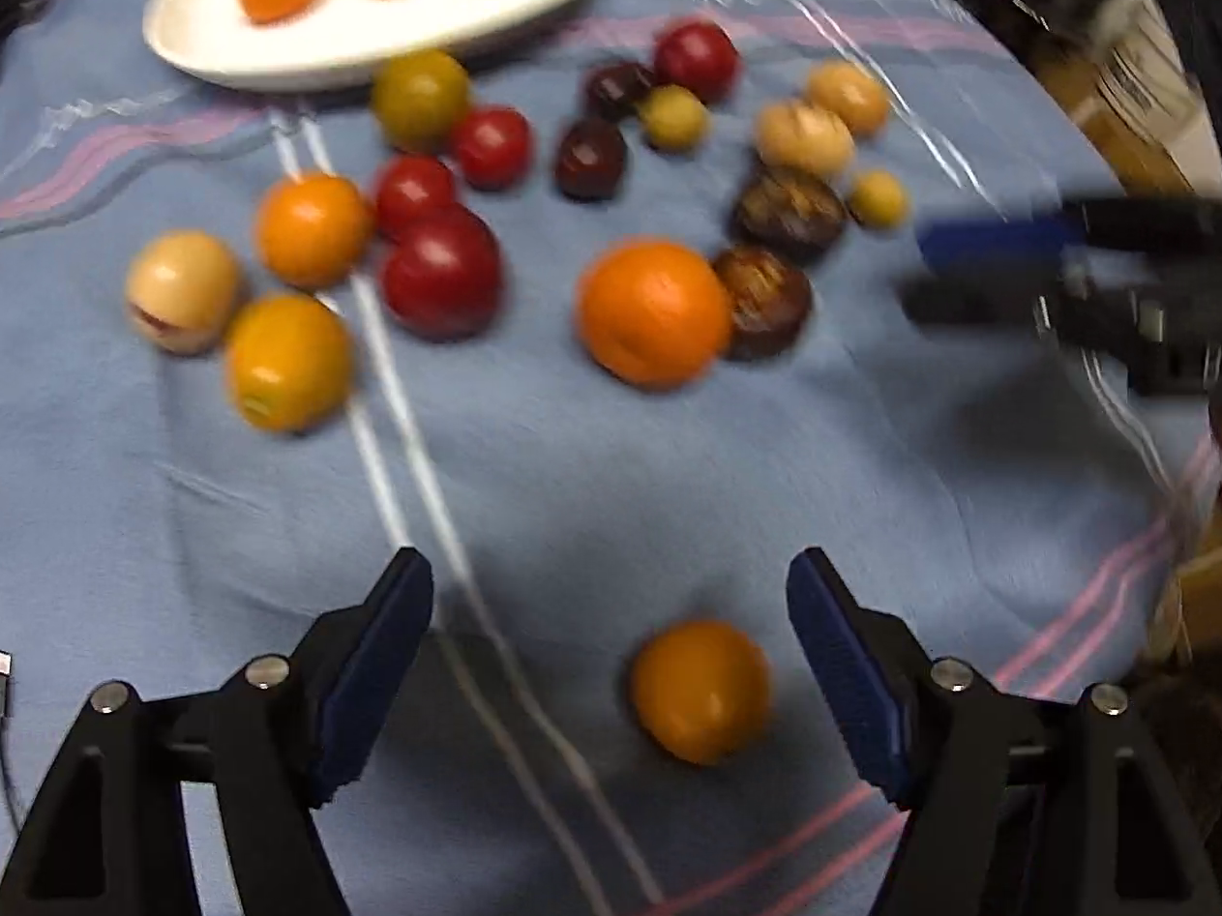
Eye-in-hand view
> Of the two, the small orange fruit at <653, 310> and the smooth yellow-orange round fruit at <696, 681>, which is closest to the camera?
smooth yellow-orange round fruit
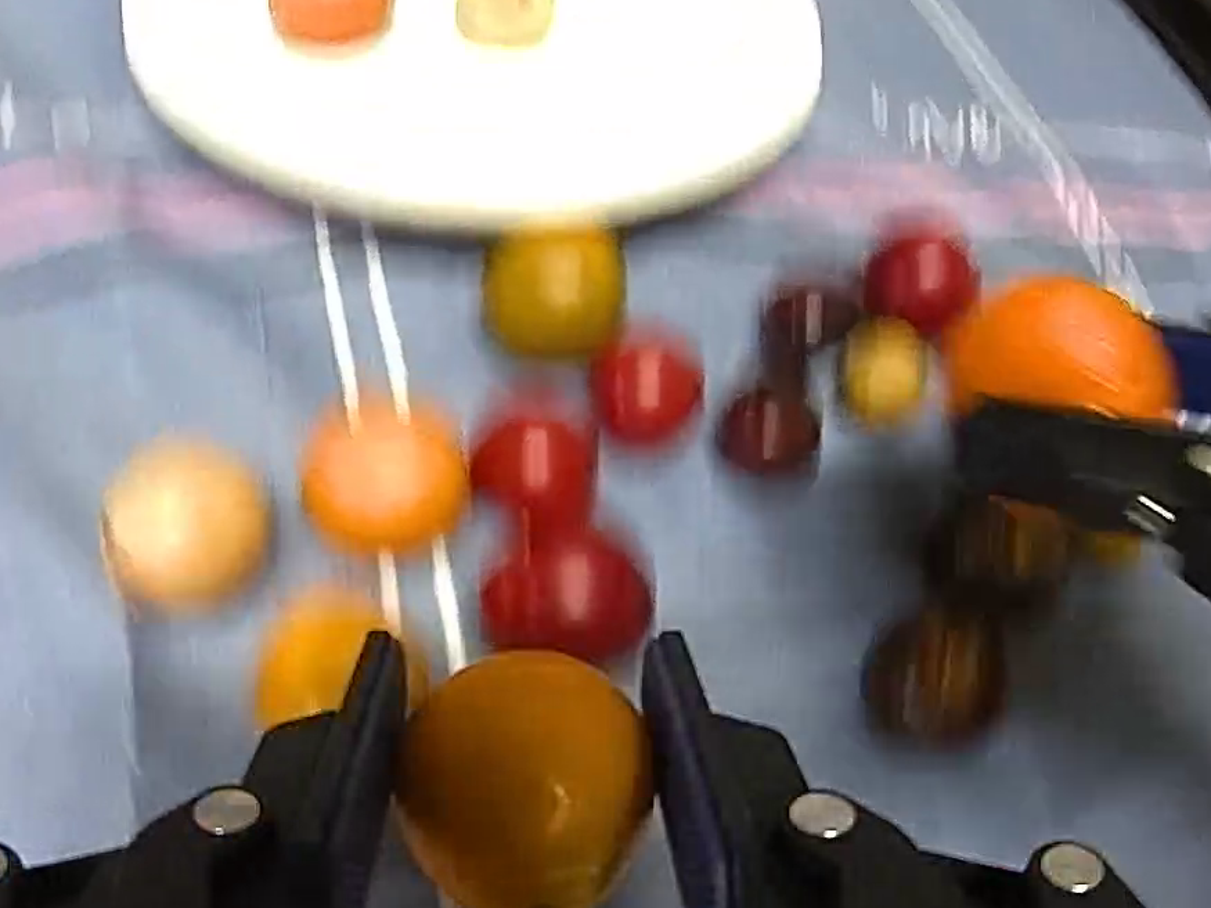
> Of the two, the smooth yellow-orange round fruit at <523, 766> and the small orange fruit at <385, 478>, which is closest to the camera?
smooth yellow-orange round fruit
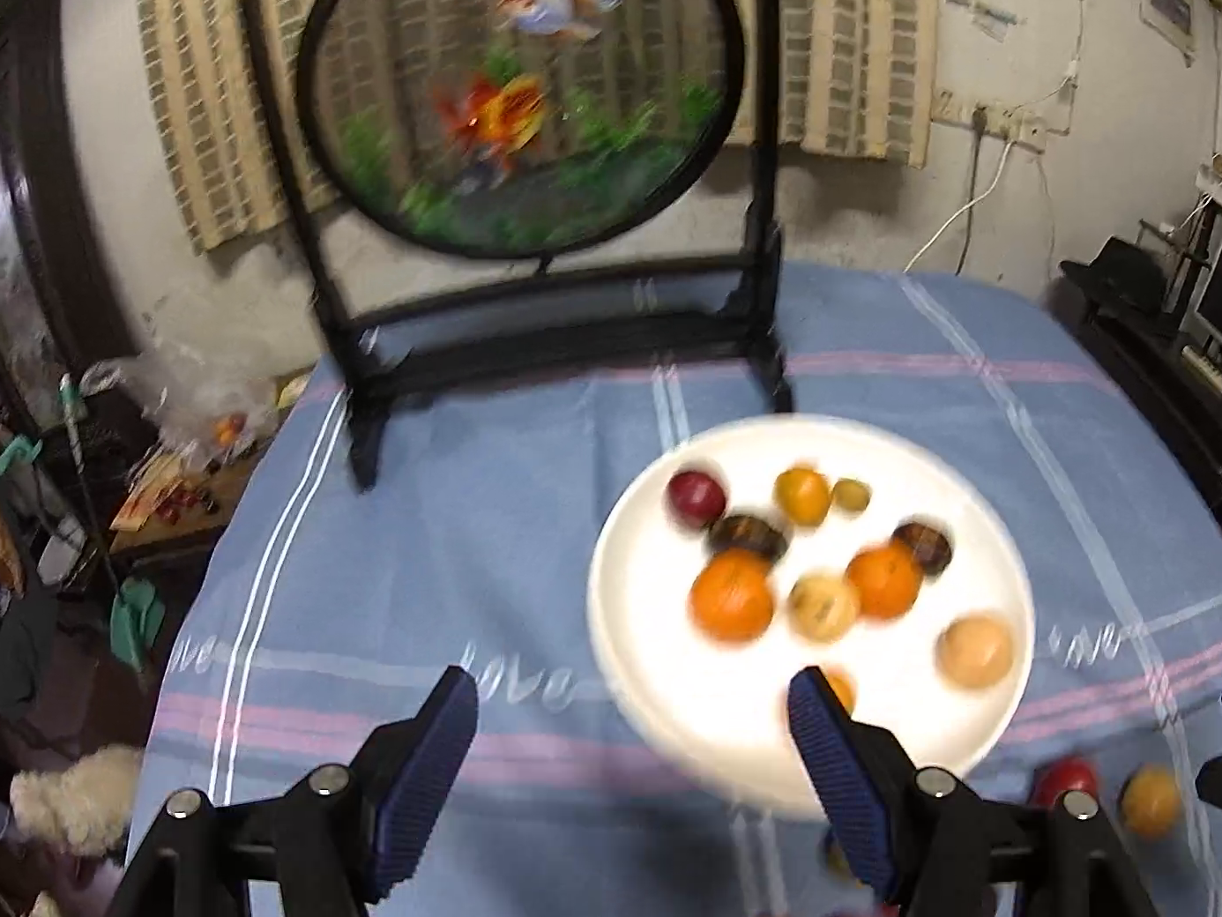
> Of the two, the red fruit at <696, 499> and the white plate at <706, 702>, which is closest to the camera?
white plate
